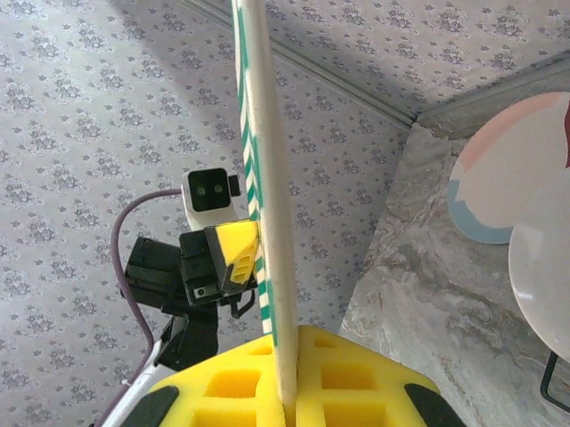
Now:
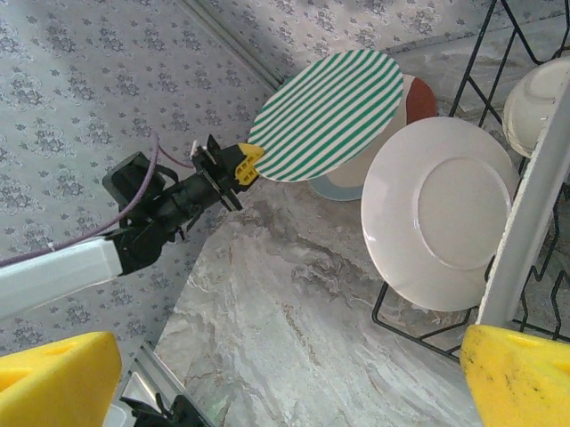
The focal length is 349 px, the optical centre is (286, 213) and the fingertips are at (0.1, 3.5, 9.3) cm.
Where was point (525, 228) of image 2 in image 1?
out of view
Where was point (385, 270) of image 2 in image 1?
[551, 335]
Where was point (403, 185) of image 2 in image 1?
[563, 233]
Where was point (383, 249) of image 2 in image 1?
[545, 308]
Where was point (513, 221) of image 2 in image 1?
out of view
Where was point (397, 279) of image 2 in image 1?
[569, 348]
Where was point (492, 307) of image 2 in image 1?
out of view
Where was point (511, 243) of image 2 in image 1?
out of view
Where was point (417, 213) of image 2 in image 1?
out of view
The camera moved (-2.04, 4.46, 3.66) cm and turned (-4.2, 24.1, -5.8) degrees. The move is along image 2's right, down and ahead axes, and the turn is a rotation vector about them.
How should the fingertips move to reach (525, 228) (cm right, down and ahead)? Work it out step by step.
Same point in image 1: out of view, so can't triangulate
Depth ≈ 18.6 cm
Right of the camera ≈ 12.9 cm
Down from the camera ≈ 0.8 cm
Offset = (right, down, depth) - fingertips = (12.9, 0.8, 18.6) - (0.1, 3.5, 9.3) = (12.8, -2.7, 9.3) cm
Between the fingers? no
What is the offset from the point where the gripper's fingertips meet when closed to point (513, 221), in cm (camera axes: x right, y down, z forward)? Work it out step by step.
Same point in image 1: out of view, so can't triangulate
Depth ≈ 17.4 cm
Right of the camera ≈ 11.5 cm
Down from the camera ≈ 0.4 cm
Offset = (right, down, depth) - fingertips = (11.5, 0.4, 17.4) - (0.1, 3.5, 9.3) = (11.4, -3.1, 8.1) cm
Between the fingers? no
